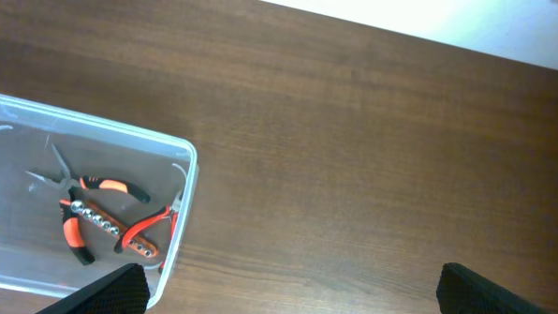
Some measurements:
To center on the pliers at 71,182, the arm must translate left.
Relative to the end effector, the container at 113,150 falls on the left.
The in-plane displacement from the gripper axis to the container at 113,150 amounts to 24.6 centimetres left and 8.2 centimetres down.
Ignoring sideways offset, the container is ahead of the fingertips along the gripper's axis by 32.0 centimetres.
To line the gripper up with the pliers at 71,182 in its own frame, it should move 29.4 centimetres left and 11.5 centimetres down.
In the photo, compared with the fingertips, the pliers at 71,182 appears higher.
